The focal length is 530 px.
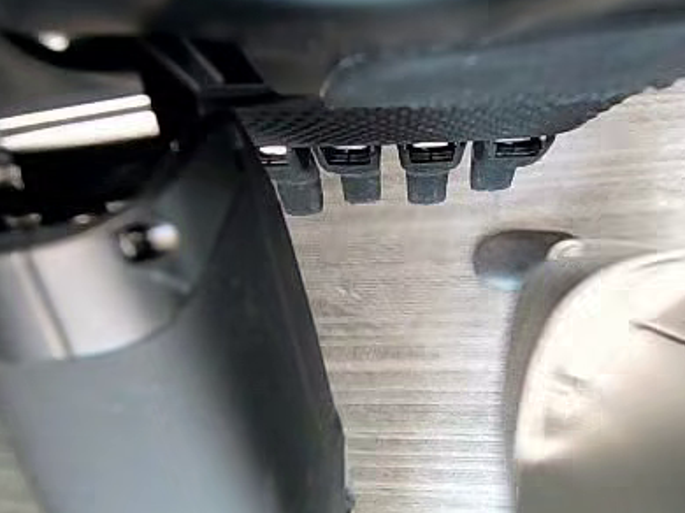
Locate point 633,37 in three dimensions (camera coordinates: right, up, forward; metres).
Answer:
(0.028, 0.021, 0.052)

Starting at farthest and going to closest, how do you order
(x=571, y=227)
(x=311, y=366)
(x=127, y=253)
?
(x=571, y=227), (x=311, y=366), (x=127, y=253)

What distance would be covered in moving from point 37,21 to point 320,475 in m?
0.06

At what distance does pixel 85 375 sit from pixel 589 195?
603mm

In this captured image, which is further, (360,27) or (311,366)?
(311,366)

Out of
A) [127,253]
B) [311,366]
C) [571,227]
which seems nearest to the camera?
[127,253]

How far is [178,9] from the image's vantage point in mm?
48

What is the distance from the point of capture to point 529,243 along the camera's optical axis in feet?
1.87

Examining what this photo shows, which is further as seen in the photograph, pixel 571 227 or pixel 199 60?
pixel 571 227

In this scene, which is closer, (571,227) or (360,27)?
(360,27)

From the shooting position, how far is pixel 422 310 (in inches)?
24.61

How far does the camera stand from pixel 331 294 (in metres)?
0.65

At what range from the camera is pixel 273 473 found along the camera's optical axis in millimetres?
58

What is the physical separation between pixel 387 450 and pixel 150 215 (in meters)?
0.66

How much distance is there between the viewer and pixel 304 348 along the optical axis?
7.0 centimetres

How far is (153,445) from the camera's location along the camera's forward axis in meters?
0.05

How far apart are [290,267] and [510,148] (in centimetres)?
6.8

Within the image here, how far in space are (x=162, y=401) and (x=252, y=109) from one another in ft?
0.13

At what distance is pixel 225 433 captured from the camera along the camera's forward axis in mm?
52

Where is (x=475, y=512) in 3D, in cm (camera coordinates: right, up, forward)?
(16.2, -31.4, 62.4)

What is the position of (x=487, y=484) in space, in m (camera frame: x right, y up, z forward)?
(0.175, -0.276, 0.618)

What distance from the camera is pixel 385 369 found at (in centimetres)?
64.2

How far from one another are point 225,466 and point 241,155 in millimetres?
33
